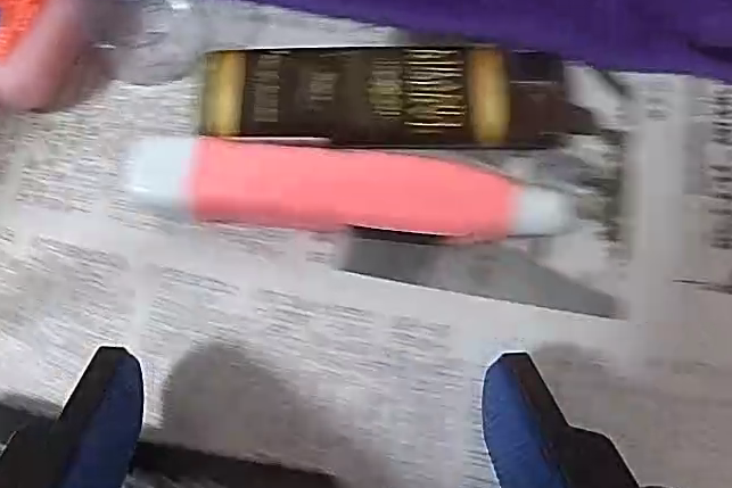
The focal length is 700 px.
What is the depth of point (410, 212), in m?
0.135
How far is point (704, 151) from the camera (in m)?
0.146
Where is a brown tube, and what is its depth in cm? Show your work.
Location: (397, 92)
Endpoints: (203, 94), (567, 97)
Apparent span = √((567 − 203)² + (97 − 94)²) = 364 px
True span ≈ 7.8 cm
Depth = focal length × true span ÷ apparent span = 700 × 7.8 ÷ 364 = 15.0 cm
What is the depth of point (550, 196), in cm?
13.7
